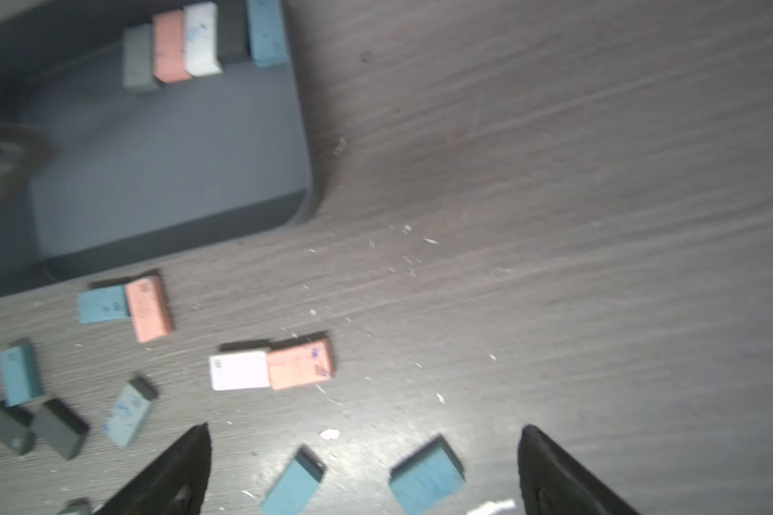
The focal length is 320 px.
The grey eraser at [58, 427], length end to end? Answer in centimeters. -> It's 4.7 cm long.
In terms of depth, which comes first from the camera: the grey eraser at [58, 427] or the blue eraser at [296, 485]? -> The blue eraser sits closer.
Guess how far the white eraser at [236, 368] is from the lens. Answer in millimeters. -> About 230 mm from the camera.
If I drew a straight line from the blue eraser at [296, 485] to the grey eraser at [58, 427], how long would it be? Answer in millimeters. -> Looks like 211 mm.
